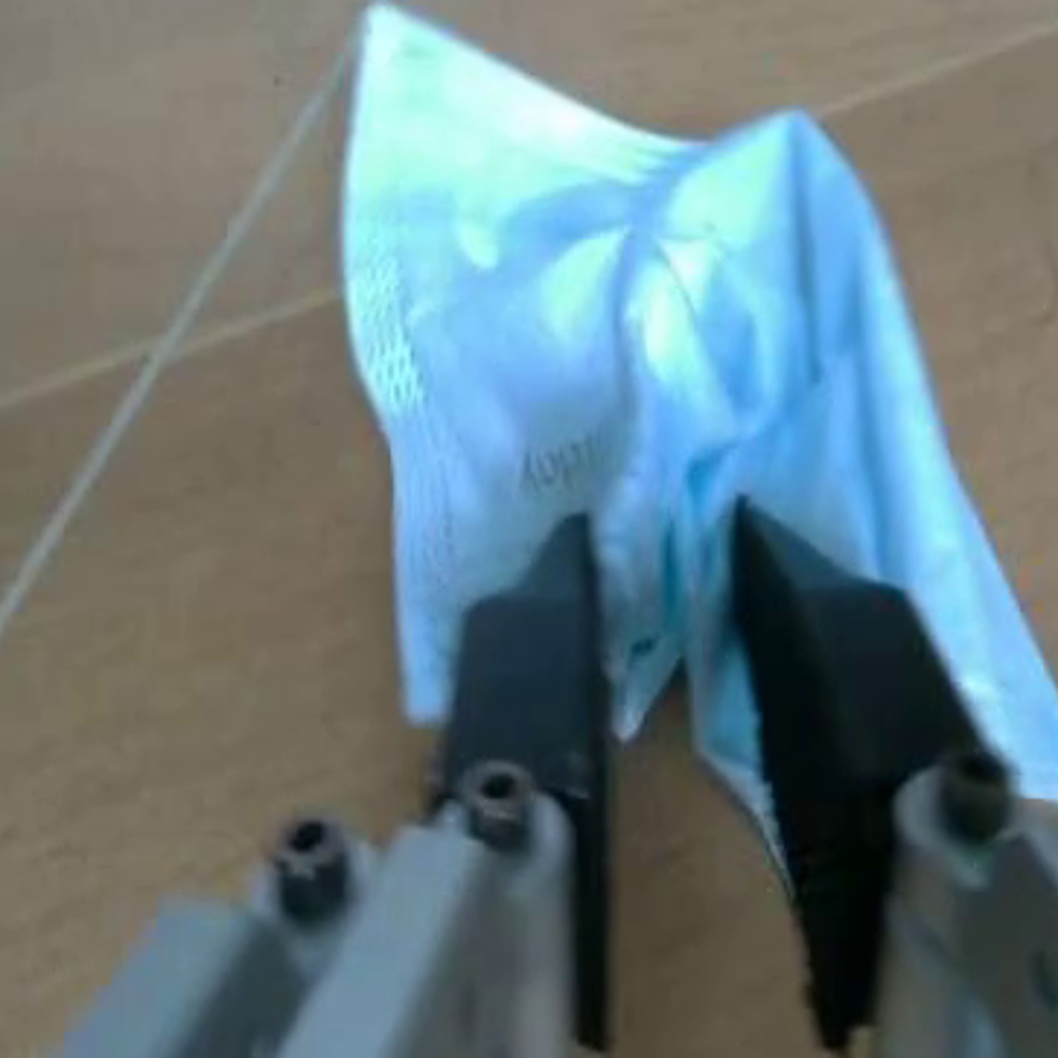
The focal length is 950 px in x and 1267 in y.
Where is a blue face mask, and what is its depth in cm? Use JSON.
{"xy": [619, 324], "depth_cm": 13.4}
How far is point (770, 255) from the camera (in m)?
0.14
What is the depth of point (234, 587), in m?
0.15
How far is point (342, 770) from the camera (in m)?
0.14
